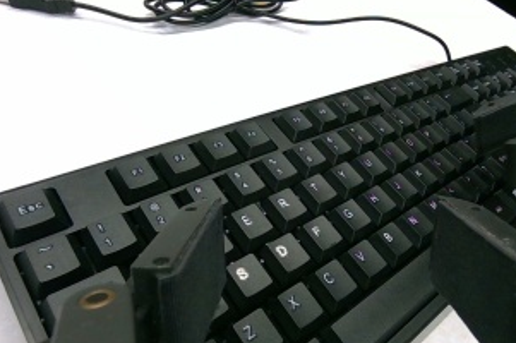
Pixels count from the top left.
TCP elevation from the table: 5.8 cm
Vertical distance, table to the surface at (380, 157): 1.9 cm
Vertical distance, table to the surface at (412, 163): 1.8 cm
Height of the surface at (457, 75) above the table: 2.3 cm
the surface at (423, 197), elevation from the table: 1.7 cm
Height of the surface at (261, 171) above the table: 2.0 cm
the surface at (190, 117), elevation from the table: 0.0 cm
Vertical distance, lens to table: 14.3 cm
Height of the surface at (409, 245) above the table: 2.0 cm
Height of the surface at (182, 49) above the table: 0.0 cm
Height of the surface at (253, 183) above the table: 2.2 cm
